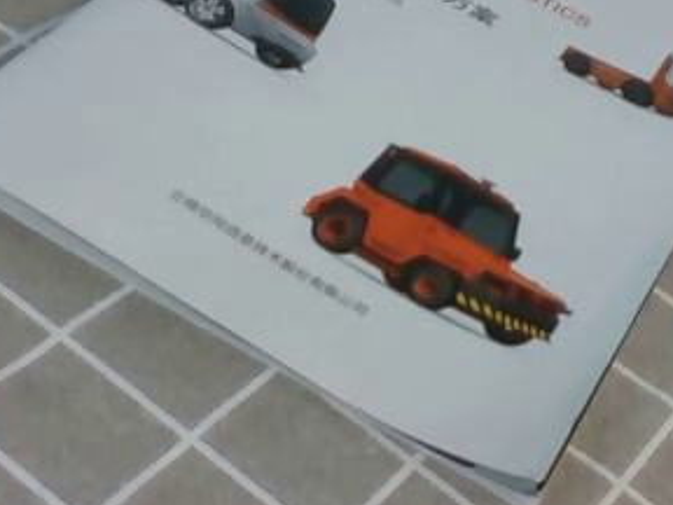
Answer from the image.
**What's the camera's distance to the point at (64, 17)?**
48.7 cm

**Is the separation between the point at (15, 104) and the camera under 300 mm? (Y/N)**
N

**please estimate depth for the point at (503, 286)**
44.6 cm

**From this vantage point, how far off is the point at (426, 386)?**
41.3 cm

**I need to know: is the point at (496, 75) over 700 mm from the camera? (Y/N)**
N

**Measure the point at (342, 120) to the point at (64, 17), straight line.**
10.0 cm

